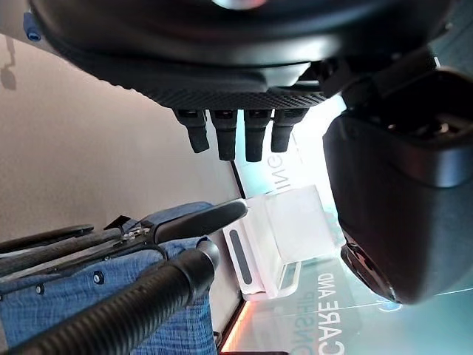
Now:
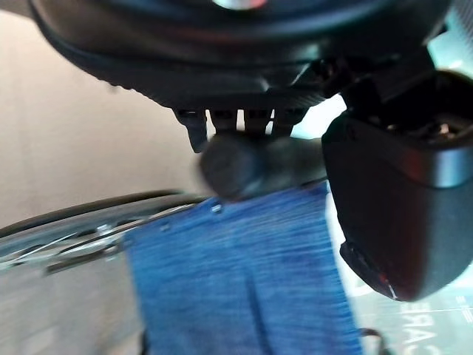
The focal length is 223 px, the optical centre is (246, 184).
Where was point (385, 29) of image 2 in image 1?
on the gripper
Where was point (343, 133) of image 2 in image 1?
on the gripper
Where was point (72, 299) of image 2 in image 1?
out of view
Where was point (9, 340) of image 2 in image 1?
out of view
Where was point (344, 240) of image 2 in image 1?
on the gripper
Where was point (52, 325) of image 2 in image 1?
out of view
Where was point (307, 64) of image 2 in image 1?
on the gripper
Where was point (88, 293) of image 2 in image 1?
out of view
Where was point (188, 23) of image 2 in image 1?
on the gripper
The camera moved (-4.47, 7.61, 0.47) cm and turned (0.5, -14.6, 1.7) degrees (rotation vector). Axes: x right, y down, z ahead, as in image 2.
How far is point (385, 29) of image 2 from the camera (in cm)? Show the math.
In image 1: it moves with the camera, so can't triangulate
Depth ≈ 4.5 cm
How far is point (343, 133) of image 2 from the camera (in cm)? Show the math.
In image 1: it moves with the camera, so can't triangulate
Depth ≈ 6.5 cm
